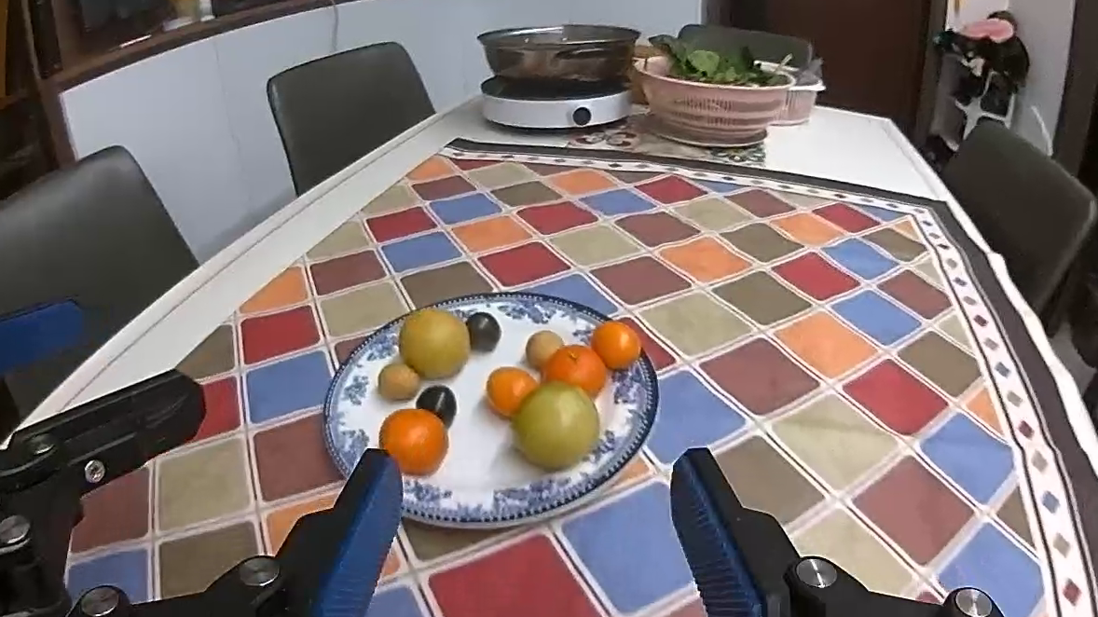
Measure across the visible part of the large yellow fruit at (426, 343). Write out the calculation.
Physical size ≈ 4.7 cm
Edges: (399, 343), (469, 343)
Size in the image = 469 − 399 = 70 px
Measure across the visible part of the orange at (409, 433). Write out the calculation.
Physical size ≈ 4.0 cm
Edges: (392, 413), (438, 465)
Size in the image = √((438 − 392)² + (465 − 413)²) = 69 px
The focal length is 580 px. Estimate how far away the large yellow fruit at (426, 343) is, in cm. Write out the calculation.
Depth = focal length × physical size ÷ size in the image = 580 × 4.7 ÷ 70 = 38.9 cm
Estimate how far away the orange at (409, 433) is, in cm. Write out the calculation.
Depth = focal length × physical size ÷ size in the image = 580 × 4.0 ÷ 69 = 33.6 cm
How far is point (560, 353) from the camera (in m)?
0.365
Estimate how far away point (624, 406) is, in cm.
35.4
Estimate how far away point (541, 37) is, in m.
0.933
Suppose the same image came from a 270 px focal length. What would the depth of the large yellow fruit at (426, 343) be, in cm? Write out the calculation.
Depth = focal length × physical size ÷ size in the image = 270 × 4.7 ÷ 70 = 18.1 cm
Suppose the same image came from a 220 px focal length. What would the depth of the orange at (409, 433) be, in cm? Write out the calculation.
Depth = focal length × physical size ÷ size in the image = 220 × 4.0 ÷ 69 = 12.8 cm
